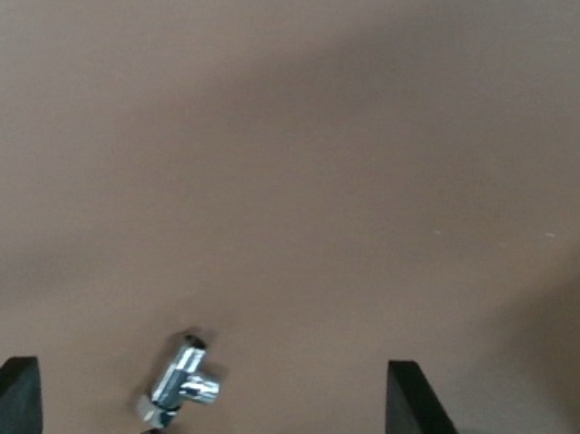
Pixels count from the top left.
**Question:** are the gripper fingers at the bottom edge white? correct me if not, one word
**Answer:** Black

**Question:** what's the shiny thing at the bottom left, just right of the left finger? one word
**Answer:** Fitting

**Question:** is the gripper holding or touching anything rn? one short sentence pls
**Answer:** No, the gripper isn't holding anything.

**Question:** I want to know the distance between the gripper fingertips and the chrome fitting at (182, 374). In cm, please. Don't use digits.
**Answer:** twenty-one centimetres

